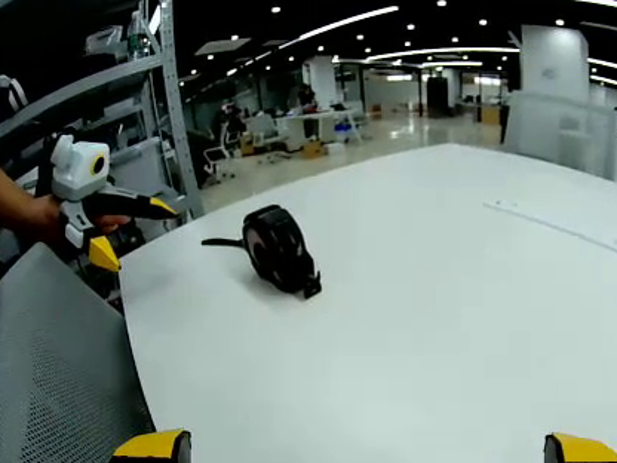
Prompt: Depth reading at the tape measure at (x=279, y=245)?
[1] 0.33 m
[2] 0.11 m
[3] 0.06 m
[4] 0.19 m
Response: [1] 0.33 m

Prompt: distance camera the spot at pixel (x=166, y=76)
[1] 0.93 m
[2] 0.44 m
Response: [1] 0.93 m

Prompt: Using depth, how far is the tape measure at (x=279, y=245) from the spot at pixel (x=138, y=198)?
[1] 0.11 m
[2] 0.23 m
Response: [2] 0.23 m

Prompt: What's the additional depth of the spot at pixel (x=321, y=144) compared with the spot at pixel (x=138, y=198)?
[1] 4.22 m
[2] 6.58 m
Response: [1] 4.22 m

Prompt: What distance is the spot at pixel (x=200, y=414) from the camera at?
[1] 0.14 m
[2] 0.10 m
[3] 0.21 m
[4] 0.29 m
Response: [3] 0.21 m

